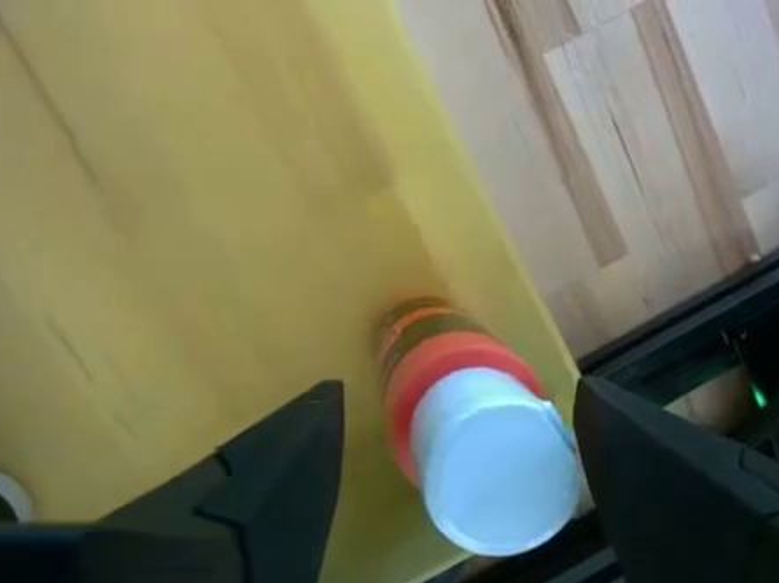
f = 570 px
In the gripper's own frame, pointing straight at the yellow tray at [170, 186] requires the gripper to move up.
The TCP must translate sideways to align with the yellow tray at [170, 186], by 9 centimetres left.
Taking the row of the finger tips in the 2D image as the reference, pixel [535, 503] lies below it.
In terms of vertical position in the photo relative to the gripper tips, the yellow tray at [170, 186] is further up.
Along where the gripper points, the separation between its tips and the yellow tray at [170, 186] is 8 centimetres.
